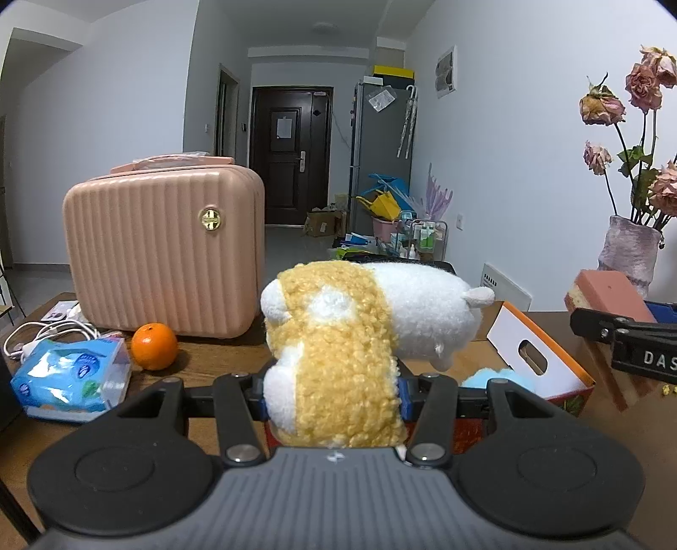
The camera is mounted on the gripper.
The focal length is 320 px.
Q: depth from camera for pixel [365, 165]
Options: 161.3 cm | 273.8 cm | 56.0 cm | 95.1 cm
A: 273.8 cm
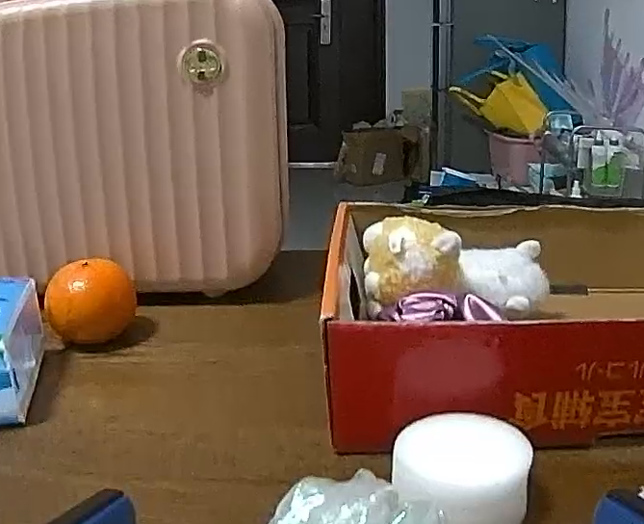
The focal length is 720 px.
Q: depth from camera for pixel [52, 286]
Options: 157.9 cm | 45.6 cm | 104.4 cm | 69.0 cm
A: 45.6 cm
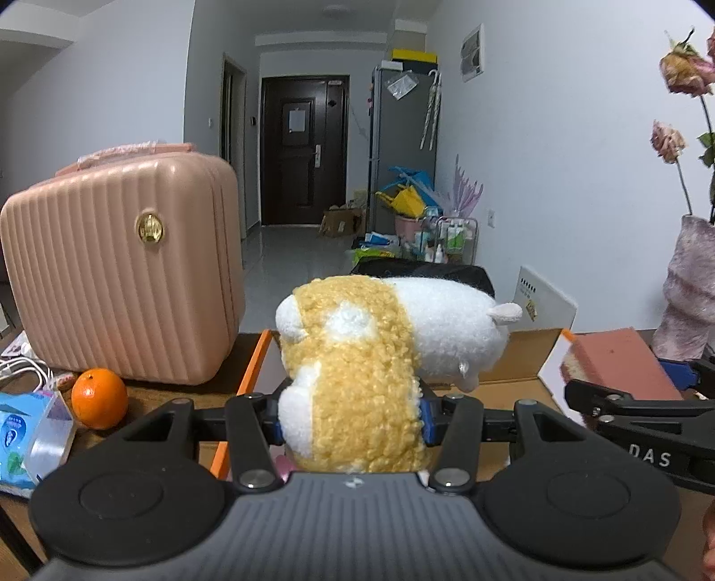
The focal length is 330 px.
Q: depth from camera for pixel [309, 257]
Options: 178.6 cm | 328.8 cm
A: 328.8 cm
